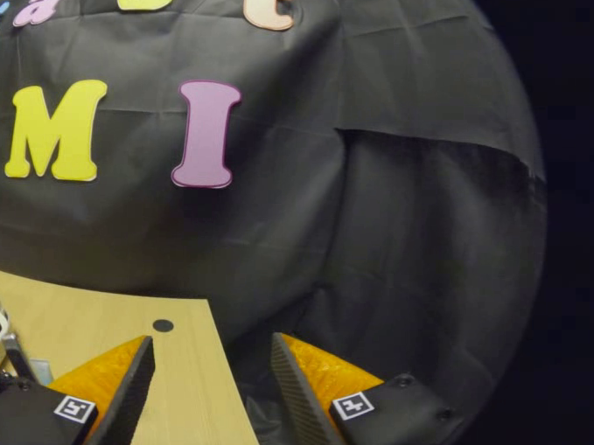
distance camera to the surface at <440, 163> (m): 0.696
distance camera to the surface at <236, 219> (m): 0.799
distance camera to the surface at <380, 83> (m): 0.768
distance camera to the surface at <295, 106> (m): 0.807
